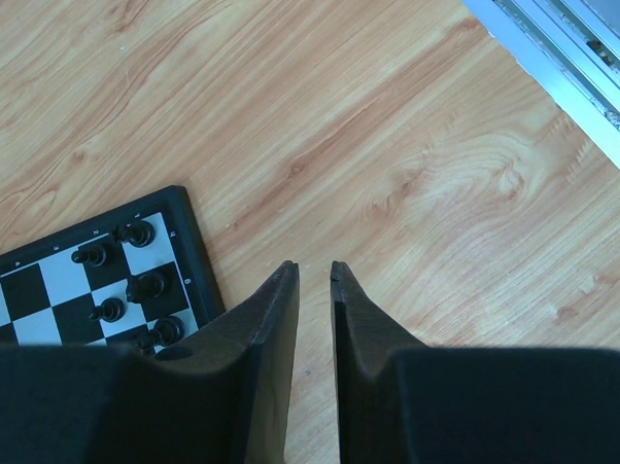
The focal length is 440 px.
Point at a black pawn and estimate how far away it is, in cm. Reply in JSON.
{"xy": [145, 286], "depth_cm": 27.2}
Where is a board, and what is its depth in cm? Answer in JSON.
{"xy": [22, 299], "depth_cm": 29.8}
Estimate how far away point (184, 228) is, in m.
0.28
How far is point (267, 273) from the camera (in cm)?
28.9
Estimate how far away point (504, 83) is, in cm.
26.9
